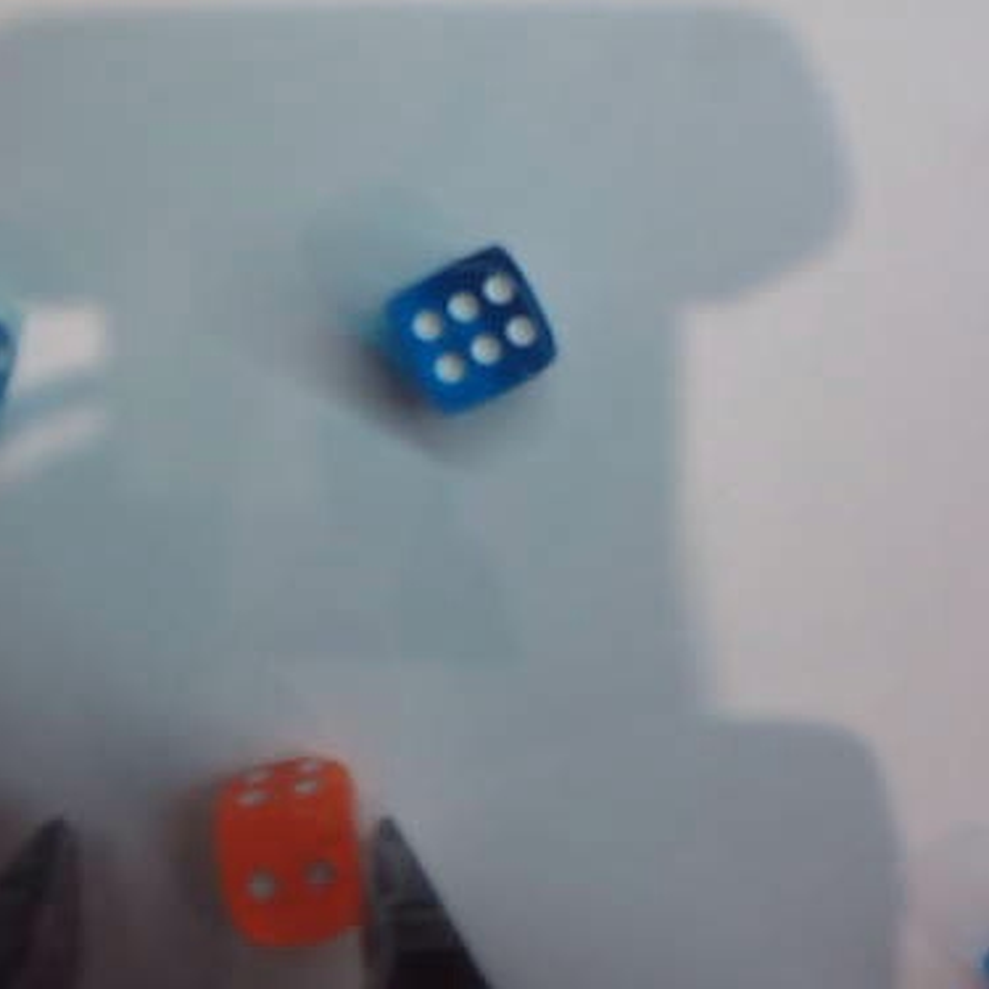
<question>Scanning the photo from its right edge to its left, does the centre come before or after the orange die near (291, 863)?
Options: before | after</question>
<answer>before</answer>
<question>Which way could the blue dice near (465, 330) slide in the image and risk hitting the orange die near (291, 863), right or left?
Options: right | left</question>
<answer>left</answer>
